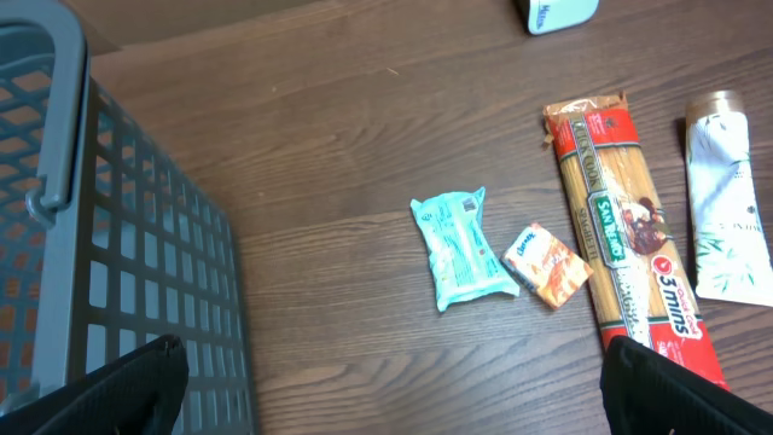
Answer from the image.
Along the line the hand is pointing, how far ahead of the fingertips does the teal packet lie?

25.5 centimeters.

Should the hand be moved left or right to match up with the basket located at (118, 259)?

Left.

Sideways distance, fingertips to the teal packet?

8.3 centimeters right.

With 10 centimeters more along my pointing direction, would I still be short of the basket?

Yes.

